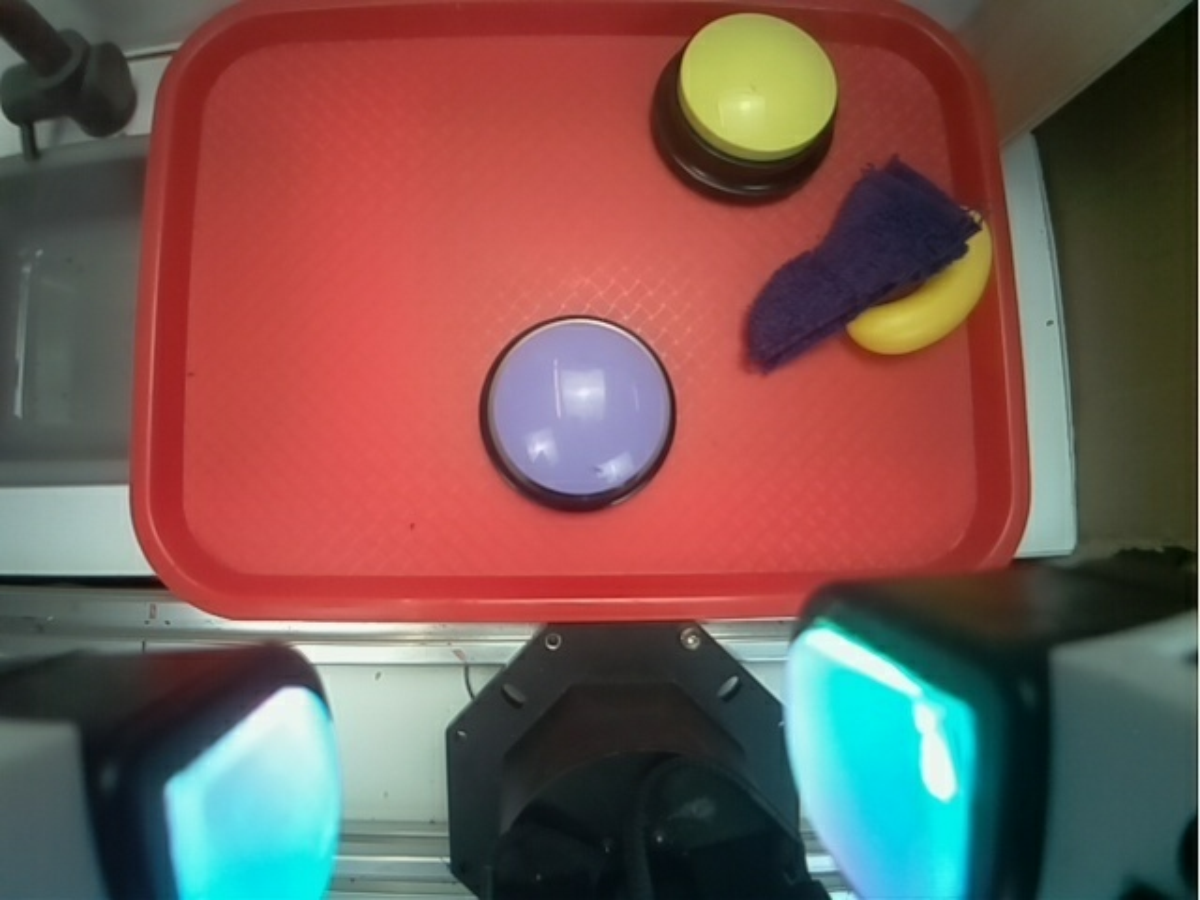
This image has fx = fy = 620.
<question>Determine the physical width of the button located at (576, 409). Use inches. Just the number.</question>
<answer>3.2</answer>
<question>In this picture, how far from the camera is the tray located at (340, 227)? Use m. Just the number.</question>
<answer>0.290</answer>
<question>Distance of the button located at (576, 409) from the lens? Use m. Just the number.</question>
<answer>0.254</answer>
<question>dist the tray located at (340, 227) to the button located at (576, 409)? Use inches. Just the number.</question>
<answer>5.8</answer>
